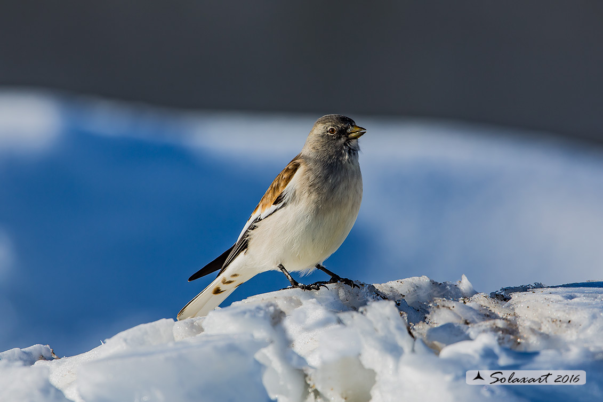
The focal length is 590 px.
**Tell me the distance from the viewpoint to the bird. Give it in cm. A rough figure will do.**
35

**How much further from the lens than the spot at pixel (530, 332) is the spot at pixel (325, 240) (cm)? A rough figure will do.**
10

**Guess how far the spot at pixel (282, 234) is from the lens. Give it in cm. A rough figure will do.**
36

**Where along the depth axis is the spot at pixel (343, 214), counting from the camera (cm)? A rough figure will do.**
36

